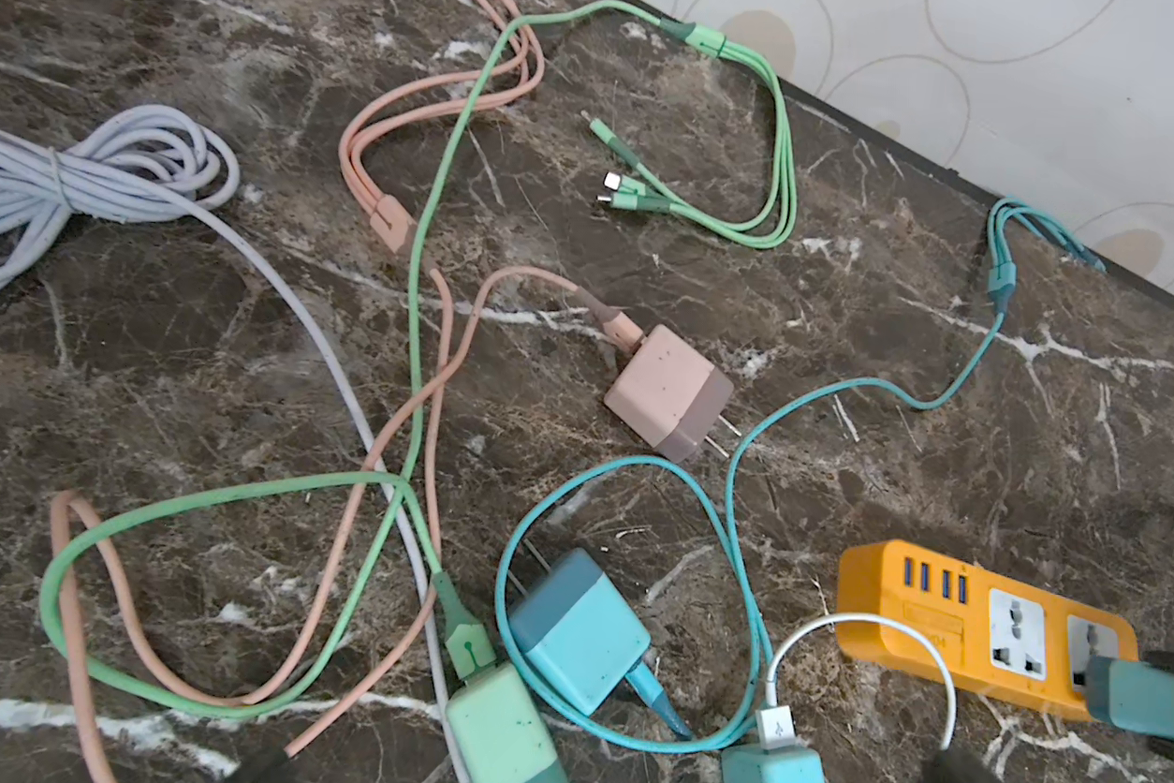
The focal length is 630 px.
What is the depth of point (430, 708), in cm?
23.7
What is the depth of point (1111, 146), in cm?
43.0
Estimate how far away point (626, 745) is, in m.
0.24
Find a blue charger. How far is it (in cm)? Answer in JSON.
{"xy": [576, 627], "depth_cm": 23.7}
